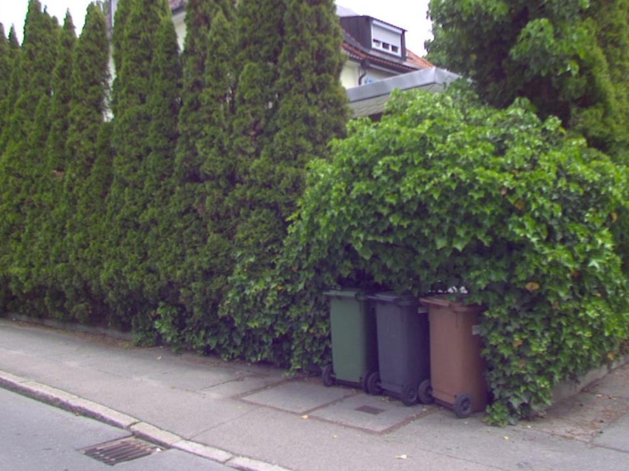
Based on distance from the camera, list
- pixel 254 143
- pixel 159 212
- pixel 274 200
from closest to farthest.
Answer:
1. pixel 274 200
2. pixel 254 143
3. pixel 159 212

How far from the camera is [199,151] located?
7094 millimetres

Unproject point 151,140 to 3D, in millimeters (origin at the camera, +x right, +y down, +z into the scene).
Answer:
(-1989, -1125, 7778)

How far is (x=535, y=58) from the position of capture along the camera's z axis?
209 inches

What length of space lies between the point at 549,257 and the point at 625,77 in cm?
216

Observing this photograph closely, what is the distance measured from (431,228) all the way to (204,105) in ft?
10.9

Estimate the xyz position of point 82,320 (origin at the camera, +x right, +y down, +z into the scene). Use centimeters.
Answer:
(-335, 119, 926)

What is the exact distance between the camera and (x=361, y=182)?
5.48 meters

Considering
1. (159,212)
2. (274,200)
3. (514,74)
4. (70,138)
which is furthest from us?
(70,138)

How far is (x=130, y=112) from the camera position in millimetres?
8074

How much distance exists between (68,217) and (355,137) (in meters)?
5.21

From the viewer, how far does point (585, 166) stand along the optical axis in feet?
15.7

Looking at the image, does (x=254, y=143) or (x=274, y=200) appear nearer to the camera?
(x=274, y=200)

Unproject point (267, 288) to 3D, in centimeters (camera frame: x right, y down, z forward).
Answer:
(-47, 51, 646)

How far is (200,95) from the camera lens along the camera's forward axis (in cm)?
735

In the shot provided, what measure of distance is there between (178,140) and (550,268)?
449 cm

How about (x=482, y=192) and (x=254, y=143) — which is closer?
(x=482, y=192)

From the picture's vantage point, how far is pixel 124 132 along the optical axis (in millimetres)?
8241

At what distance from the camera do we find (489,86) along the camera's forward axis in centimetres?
577

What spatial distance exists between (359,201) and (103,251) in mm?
4491

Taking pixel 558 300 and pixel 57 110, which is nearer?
pixel 558 300

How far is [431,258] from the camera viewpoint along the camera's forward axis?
17.2ft

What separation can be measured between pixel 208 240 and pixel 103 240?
2.04 meters
